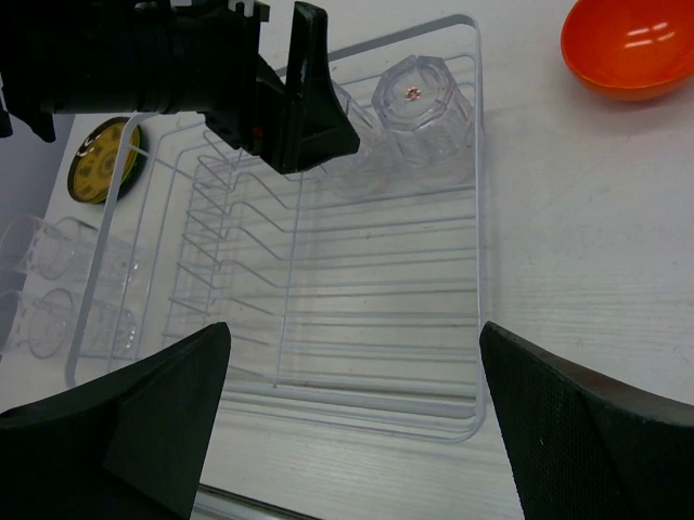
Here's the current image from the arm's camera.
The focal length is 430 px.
I want the depth gap: how far behind the point at (136, 384) is the point at (440, 504), in centimeters?
24.8 centimetres
How much distance separates the camera from the point at (641, 230), in centimeters?
32.6 centimetres
what depth is the point at (380, 424) at
[centimeters]
37.7 centimetres
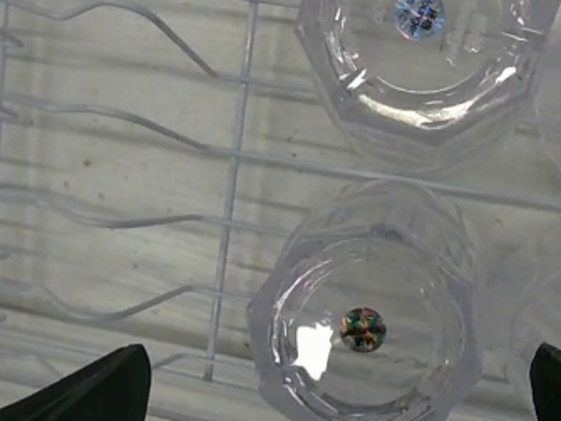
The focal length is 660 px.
How much distance separates the camera from the point at (344, 297), in centimeters?
17.7 centimetres
what depth is the point at (324, 329) at
[centimeters]
17.8 centimetres
